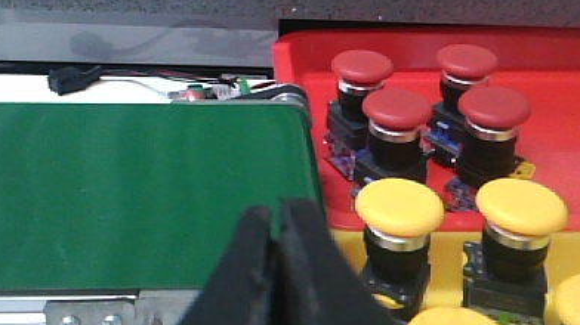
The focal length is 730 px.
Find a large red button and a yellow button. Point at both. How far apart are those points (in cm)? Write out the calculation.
Large red button: pixel (490, 107), depth ≈ 39.6 cm
Yellow button: pixel (398, 207), depth ≈ 31.5 cm
Difference across the image ≈ 7.4 cm
Depth difference = 39.6 - 31.5 = 8.1 cm
Straight-line distance = √(difference across the image² + depth difference²) = √(7.4² + 8.1²) = 11.0 cm
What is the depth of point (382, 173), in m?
0.402
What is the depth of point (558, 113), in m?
0.546
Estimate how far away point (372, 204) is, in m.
0.318
